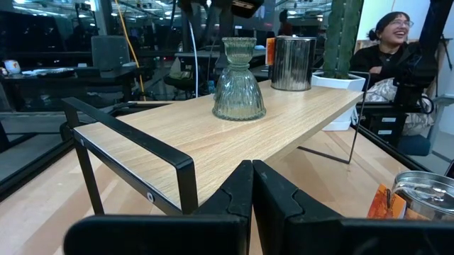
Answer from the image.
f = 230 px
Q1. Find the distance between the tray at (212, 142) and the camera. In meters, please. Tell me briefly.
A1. Looks like 0.207 meters.

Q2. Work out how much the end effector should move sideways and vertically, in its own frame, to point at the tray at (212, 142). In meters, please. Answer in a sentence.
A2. Go 0.025 meters left and 0.026 meters down.

